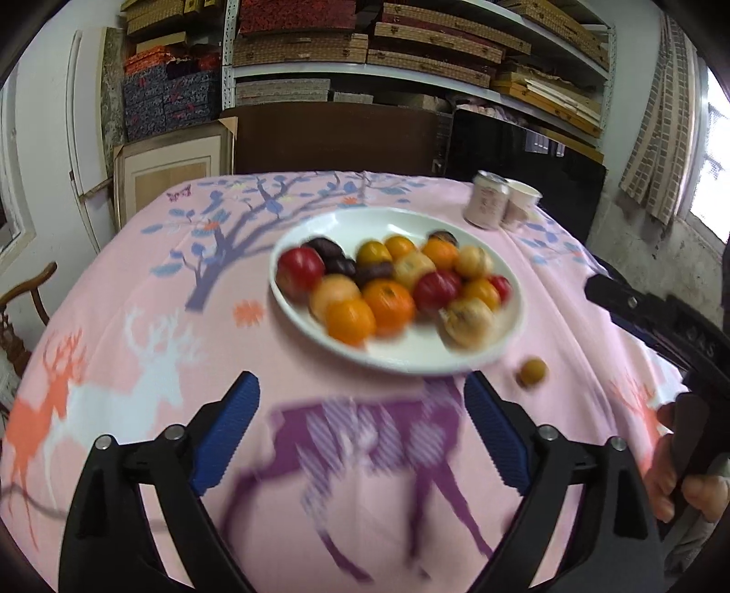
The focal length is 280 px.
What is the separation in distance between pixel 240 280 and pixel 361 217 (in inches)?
6.74

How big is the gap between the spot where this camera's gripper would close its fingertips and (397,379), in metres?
0.09

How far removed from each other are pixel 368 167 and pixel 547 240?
2.728 ft

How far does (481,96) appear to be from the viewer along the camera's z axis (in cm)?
90.3

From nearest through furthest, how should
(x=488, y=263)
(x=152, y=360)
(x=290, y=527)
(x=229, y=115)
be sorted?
(x=290, y=527) → (x=152, y=360) → (x=488, y=263) → (x=229, y=115)

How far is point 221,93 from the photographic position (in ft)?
2.69

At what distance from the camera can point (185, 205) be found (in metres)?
0.42

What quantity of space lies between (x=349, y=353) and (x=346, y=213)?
0.22m

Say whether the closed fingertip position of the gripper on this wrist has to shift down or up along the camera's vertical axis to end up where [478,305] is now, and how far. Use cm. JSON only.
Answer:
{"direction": "up", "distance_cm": 3.1}

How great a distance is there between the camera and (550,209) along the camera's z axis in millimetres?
1108

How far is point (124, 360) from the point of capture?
7.05 inches

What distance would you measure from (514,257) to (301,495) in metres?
0.41

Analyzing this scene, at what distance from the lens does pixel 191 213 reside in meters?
0.40

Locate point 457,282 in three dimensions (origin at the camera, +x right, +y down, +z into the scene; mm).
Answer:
(84, -16, 231)

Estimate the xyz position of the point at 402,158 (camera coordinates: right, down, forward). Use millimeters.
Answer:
(174, -592, 1050)

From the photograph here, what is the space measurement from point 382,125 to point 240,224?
34.70 inches

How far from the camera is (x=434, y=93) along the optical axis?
0.98 m

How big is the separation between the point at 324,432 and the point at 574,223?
1600mm

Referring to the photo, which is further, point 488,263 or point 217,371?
point 488,263

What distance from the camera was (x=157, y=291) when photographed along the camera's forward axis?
9.90 inches

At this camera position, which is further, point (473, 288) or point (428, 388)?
point (473, 288)

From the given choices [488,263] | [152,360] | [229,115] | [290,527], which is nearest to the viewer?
[290,527]

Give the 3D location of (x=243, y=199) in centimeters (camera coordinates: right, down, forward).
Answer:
(-19.9, -17.3, 42.8)

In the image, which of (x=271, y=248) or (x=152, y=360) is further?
(x=271, y=248)

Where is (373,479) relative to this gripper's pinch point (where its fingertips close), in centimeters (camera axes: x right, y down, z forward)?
(0.9, 8.0, 2.3)

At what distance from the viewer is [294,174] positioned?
0.54 meters

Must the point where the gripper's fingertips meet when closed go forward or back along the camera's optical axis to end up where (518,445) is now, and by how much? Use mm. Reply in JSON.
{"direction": "back", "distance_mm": 66}
